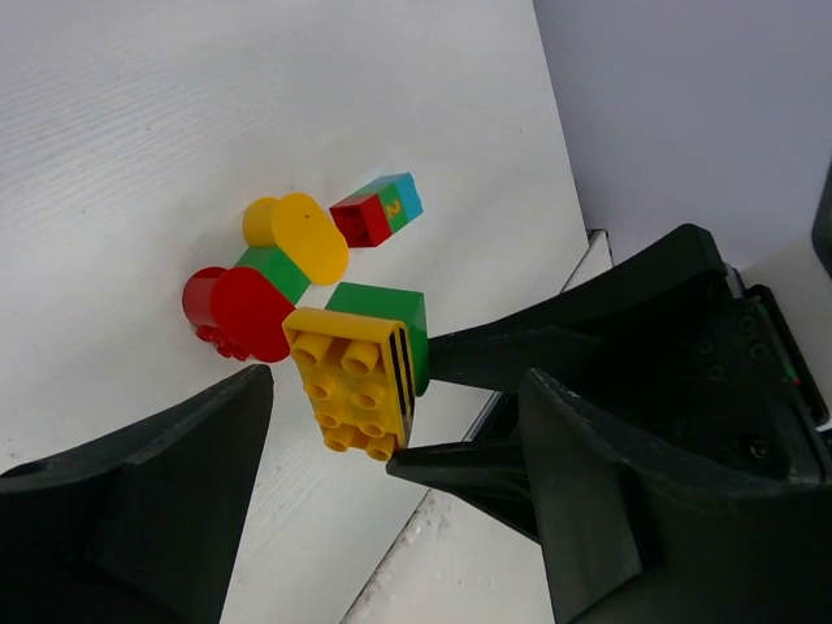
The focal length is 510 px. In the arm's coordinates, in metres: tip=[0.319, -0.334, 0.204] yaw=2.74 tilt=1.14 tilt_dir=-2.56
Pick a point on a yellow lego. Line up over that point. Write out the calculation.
Yellow lego: at (354, 360)
Where the gripper would land: (392, 377)
Gap right in the picture ≈ -0.011 m
Gap up in the picture ≈ 0.005 m
Picture right, in the arm's axes = (cos(yaw), sin(yaw)) = (cos(2.74), sin(2.74)) = (-0.920, 0.391)
Picture up, in the arm's axes = (-sin(yaw), cos(yaw)) = (-0.391, -0.920)
Move = gap right × picture right + gap up × picture up = -0.011 × (-0.920, 0.391) + 0.005 × (-0.391, -0.920) = (0.008, -0.009) m
Target = tip + move = (0.319, -0.334) + (0.008, -0.009) = (0.327, -0.343) m
Distance to move = √(0.008² + (-0.009)²) = 0.012 m
Already lined up (within 0.02 m)? 0.012 < 0.02, so yes
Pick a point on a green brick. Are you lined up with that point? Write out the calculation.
Green brick: at (269, 260)
Where the gripper would land: (392, 377)
Gap right in the picture ≈ 0.057 m (as if seen from straight overhead; perspective puts the point's pixel left of the landing spot)
Gap up in the picture ≈ 0.046 m
Picture right, in the arm's axes = (cos(yaw), sin(yaw)) = (cos(2.74), sin(2.74)) = (-0.920, 0.391)
Picture up, in the arm's axes = (-sin(yaw), cos(yaw)) = (-0.391, -0.920)
Move = gap right × picture right + gap up × picture up = 0.057 × (-0.920, 0.391) + 0.046 × (-0.391, -0.920) = (-0.070, -0.020) m
Target = tip + move = (0.319, -0.334) + (-0.070, -0.020) = (0.249, -0.354) m
Distance to move = √((-0.070)² + (-0.020)²) = 0.073 m
Lined up (within 0.02 m)? 0.073 ≥ 0.02, so no
